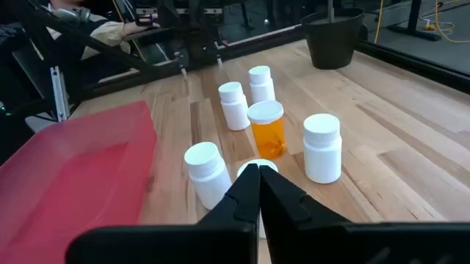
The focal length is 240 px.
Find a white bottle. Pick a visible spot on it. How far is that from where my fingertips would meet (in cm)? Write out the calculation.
Where the fingertips would meet: pixel (262, 172), depth ≈ 10.9 cm
White bottle: pixel (322, 138), depth ≈ 23.2 cm
Forward = object depth - fingertip depth = 23.2 - 10.9 = 12.3 cm
Right of the fingertips ≈ 7.0 cm
Down from the fingertips ≈ -1.2 cm
Distance = √(forward² + right² + down²) = √(12.3² + 7.0² + (-1.2)²) = 14.2 cm
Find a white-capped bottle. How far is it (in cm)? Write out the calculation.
Position in the image: (261, 85)
Edges: (249, 85), (273, 82)
Span in pixels = √((273 - 249)² + (85 - 82)²) = 24 px
Physical span ≈ 4.0 cm
Distance from the camera = focal length × physical span / span in pixels = 240 × 4.0 / 24 = 40.0 cm
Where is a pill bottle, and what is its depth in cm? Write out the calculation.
Position in the image: (266, 110)
Edges: (252, 131), (283, 128)
Span in pixels = √((283 - 252)² + (131 - 128)²) = 31 px
Physical span ≈ 3.8 cm
Distance from the camera = focal length × physical span / span in pixels = 240 × 3.8 / 31 = 29.4 cm
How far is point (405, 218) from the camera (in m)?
0.215
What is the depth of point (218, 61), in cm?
69.0
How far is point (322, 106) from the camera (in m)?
0.394
